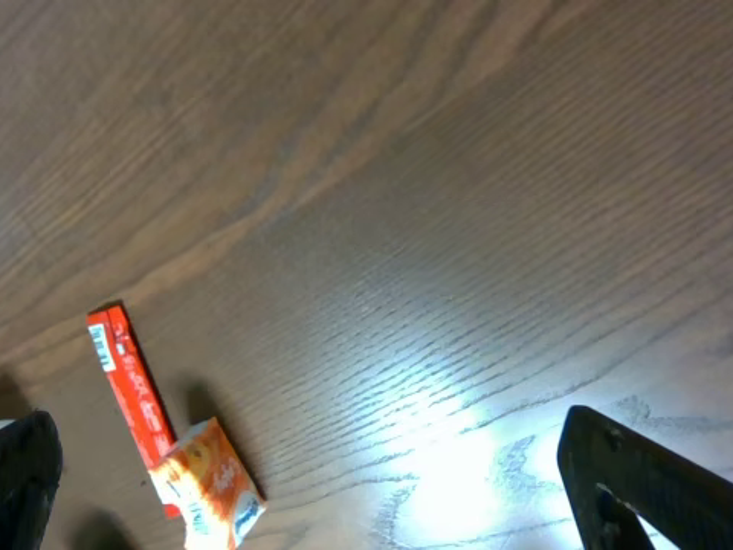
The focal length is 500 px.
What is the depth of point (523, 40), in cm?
23.6
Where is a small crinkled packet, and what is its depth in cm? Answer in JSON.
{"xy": [202, 480], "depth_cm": 29.6}
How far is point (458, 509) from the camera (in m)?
0.301
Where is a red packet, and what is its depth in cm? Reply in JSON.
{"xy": [110, 329], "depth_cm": 33.8}
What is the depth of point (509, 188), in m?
0.253
